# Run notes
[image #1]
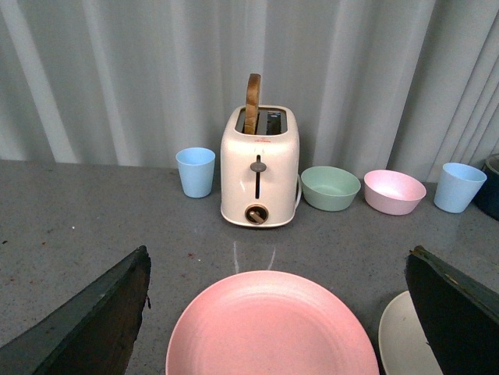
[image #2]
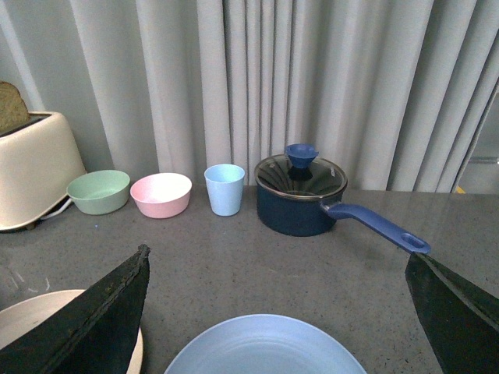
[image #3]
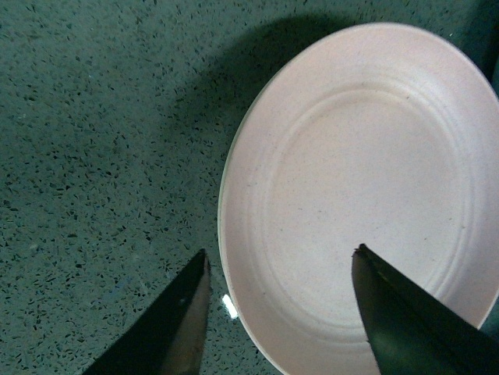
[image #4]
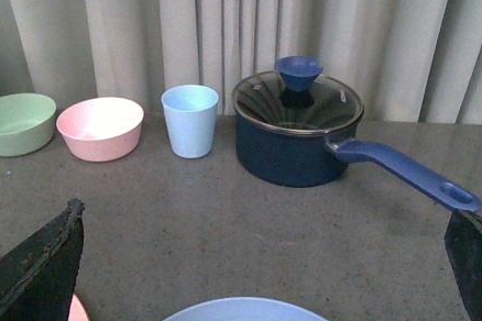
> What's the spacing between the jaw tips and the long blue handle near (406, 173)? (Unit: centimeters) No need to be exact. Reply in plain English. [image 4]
38 centimetres away.
